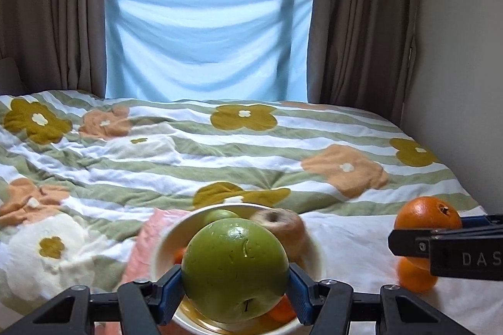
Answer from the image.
Can you estimate how wide the green apple at [234, 264] actually is?
A. 1.9 inches
B. 3.3 inches

A.

